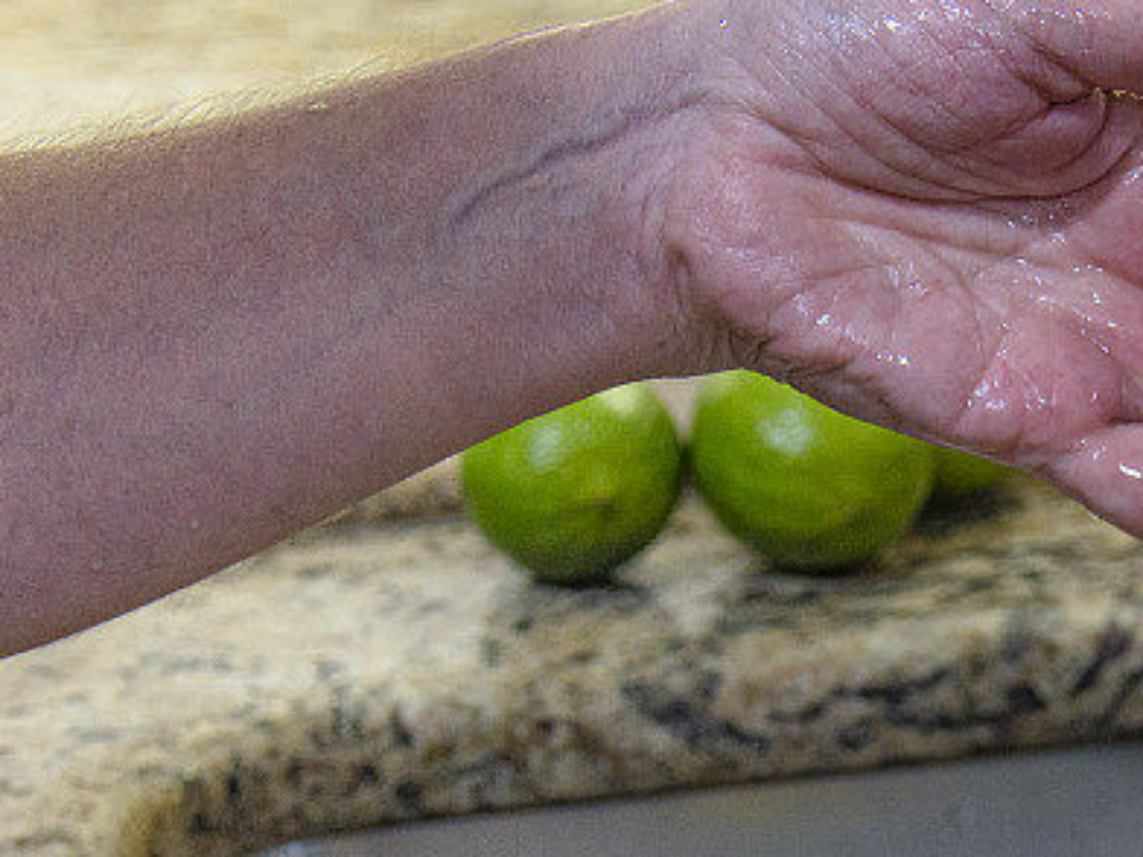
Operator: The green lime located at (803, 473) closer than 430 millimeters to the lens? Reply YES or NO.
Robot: NO
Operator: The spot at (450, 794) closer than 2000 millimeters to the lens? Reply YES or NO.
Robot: YES
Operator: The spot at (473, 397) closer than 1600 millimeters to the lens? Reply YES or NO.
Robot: YES
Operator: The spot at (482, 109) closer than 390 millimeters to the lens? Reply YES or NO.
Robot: NO
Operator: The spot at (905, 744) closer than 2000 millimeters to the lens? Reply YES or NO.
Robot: YES
